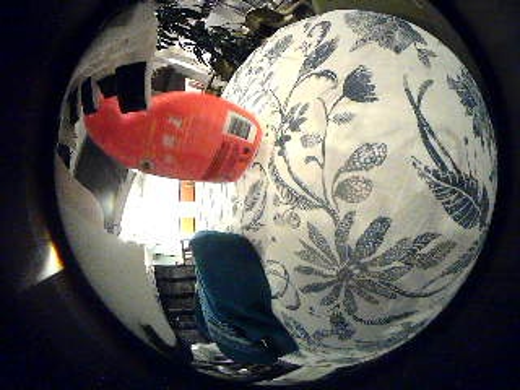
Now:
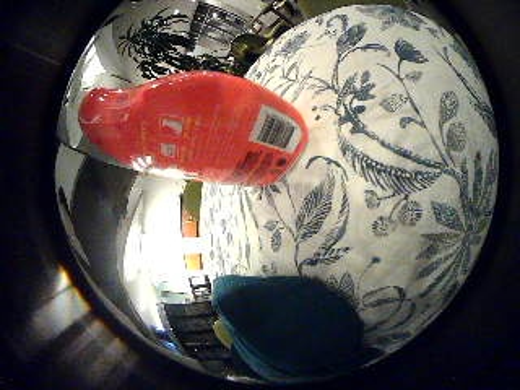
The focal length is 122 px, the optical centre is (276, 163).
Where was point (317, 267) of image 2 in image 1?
[249, 231]
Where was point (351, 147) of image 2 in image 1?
[273, 164]
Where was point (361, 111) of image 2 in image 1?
[288, 140]
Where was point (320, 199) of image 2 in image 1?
[256, 189]
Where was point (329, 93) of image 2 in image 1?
[277, 116]
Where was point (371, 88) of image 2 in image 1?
[302, 122]
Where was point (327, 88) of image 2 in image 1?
[278, 111]
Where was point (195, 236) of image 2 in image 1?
[191, 200]
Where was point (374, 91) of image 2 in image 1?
[302, 126]
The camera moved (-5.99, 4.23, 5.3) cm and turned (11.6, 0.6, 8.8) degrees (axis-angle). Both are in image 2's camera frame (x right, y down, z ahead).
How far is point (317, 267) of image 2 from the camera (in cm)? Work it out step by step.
Same point in image 1: (249, 231)
Lens distortion: too large to triangulate
Estimated depth ~ 8.5 cm
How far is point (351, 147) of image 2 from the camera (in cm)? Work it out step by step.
Same point in image 1: (273, 164)
Lens distortion: too large to triangulate
Estimated depth ~ 8.6 cm
